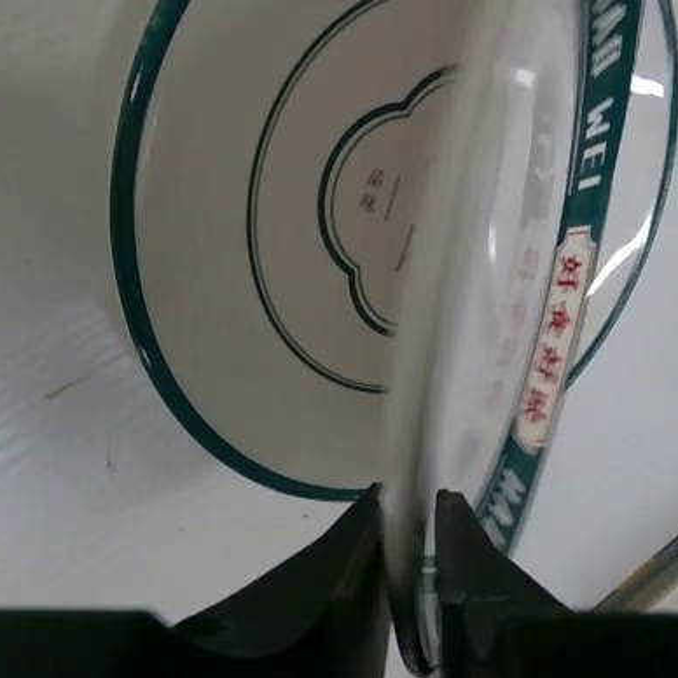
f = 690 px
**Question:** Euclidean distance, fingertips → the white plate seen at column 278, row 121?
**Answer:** About 9.4 cm straight-line.

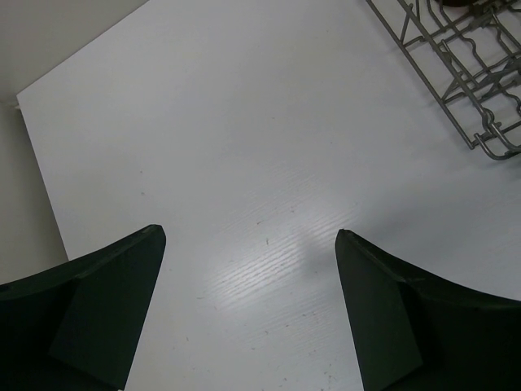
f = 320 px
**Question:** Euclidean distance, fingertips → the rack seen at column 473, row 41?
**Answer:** About 39.1 cm straight-line.

